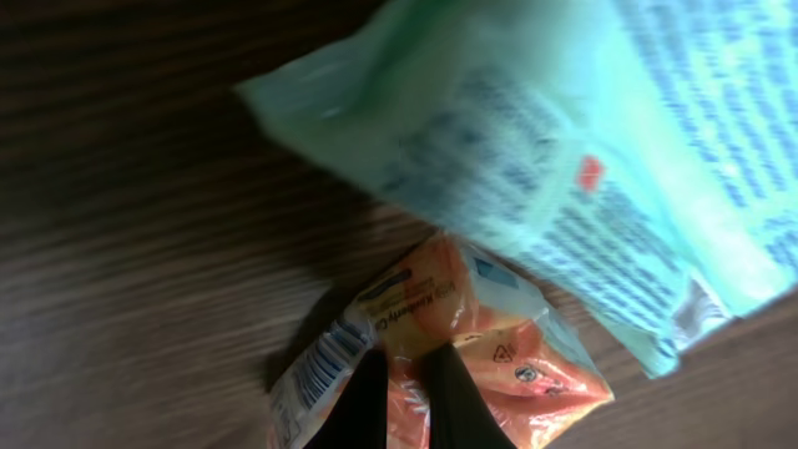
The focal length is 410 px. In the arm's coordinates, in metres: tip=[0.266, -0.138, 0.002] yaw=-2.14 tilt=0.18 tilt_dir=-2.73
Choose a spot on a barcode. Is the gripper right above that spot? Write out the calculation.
Barcode: pixel (333, 351)
Where the gripper would land: (396, 369)
Gap right in the picture ≈ -0.014 m
Gap up in the picture ≈ 0.002 m
Picture right, in the arm's axes = (cos(yaw), sin(yaw)) = (cos(-2.14), sin(-2.14)) = (-0.539, -0.842)
Picture up, in the arm's axes = (-sin(yaw), cos(yaw)) = (0.842, -0.539)
Move = gap right * picture right + gap up * picture up = -0.014 * (-0.539, -0.842) + 0.002 * (0.842, -0.539) = (0.009, 0.011) m
New position = tip + move = (0.266, -0.138) + (0.009, 0.011) = (0.275, -0.127) m
Length of the move = sqrt(0.009^2 + 0.011^2) = 0.014 m
Lined up (within 0.02 m)? 0.014 < 0.02, so yes
